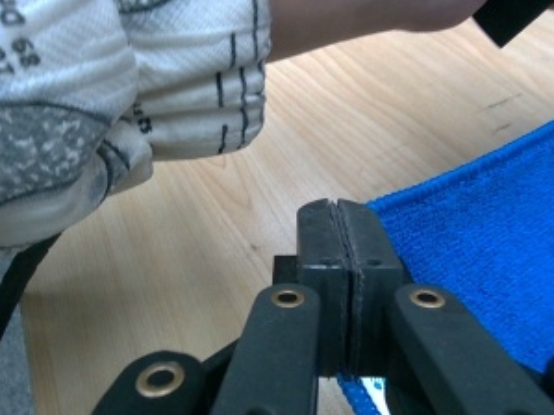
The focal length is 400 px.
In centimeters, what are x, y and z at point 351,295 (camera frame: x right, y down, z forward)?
(1.5, 1.8, 8.0)

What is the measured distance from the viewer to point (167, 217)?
0.239 metres

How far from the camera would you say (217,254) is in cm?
21.8

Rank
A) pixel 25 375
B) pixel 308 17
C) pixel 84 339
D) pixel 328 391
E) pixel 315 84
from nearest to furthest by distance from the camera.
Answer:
pixel 308 17, pixel 328 391, pixel 84 339, pixel 315 84, pixel 25 375

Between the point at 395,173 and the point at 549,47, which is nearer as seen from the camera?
the point at 395,173

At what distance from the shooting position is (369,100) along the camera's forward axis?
0.951 feet

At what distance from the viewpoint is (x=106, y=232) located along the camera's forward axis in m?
0.236

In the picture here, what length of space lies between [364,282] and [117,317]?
162 mm

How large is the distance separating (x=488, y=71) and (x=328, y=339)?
0.298 metres

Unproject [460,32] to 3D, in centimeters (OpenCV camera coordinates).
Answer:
(15.9, -15.2, 33.9)

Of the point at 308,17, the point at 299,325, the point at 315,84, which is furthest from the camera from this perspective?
the point at 315,84

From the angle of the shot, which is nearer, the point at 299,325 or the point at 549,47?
the point at 299,325

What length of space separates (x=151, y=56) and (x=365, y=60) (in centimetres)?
24.9

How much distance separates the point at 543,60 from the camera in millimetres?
303

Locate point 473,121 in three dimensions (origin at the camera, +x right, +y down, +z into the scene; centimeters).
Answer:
(13.3, -5.8, 26.5)

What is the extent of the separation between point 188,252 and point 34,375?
87mm

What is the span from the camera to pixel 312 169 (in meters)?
0.251

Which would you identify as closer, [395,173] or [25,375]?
[395,173]

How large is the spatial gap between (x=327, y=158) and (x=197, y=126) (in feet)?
0.443

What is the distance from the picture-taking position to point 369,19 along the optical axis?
0.494 ft

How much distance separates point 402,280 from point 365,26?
114 millimetres

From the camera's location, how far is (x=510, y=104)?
27.3 cm

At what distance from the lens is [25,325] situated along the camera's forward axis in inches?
8.04
